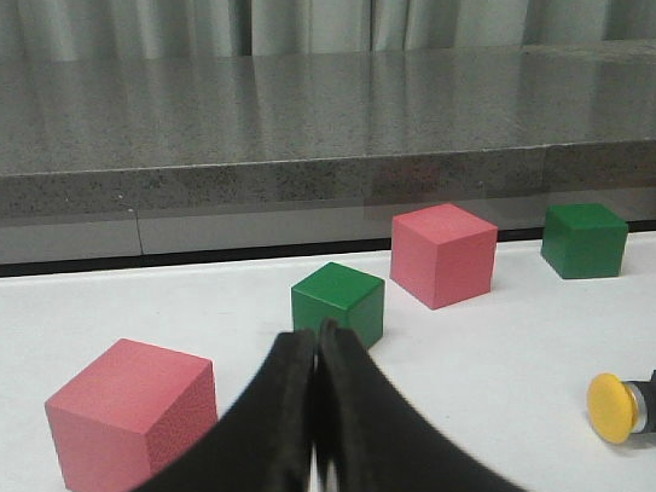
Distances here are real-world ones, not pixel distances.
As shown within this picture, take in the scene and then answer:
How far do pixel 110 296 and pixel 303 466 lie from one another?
17.81 inches

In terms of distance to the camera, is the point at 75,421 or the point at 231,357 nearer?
the point at 75,421

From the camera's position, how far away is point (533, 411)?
1.216 feet

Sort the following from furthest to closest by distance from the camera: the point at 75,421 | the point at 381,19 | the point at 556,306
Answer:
the point at 381,19 > the point at 556,306 > the point at 75,421

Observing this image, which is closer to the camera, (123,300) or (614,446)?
(614,446)

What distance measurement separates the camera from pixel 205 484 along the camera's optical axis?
0.06m

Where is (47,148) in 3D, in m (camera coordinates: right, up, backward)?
(-0.259, 0.090, -0.546)

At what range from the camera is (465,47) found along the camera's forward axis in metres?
1.01

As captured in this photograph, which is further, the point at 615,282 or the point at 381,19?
the point at 381,19

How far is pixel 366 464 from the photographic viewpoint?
0.221ft

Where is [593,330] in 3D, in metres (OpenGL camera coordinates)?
(0.194, -0.062, -0.445)

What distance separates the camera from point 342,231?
1.808 feet

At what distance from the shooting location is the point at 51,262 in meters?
0.53

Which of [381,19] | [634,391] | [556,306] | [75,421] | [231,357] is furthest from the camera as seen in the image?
[381,19]

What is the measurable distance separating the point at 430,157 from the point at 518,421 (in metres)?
0.24

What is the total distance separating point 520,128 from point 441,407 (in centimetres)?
31.4

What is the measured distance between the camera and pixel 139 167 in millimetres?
496

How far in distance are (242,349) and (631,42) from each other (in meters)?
0.93

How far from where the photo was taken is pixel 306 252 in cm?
55.8

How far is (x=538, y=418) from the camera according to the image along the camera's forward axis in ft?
1.20

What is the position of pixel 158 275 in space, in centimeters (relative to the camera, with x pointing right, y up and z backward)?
(-14.9, -2.6, -52.4)

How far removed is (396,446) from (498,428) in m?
0.31
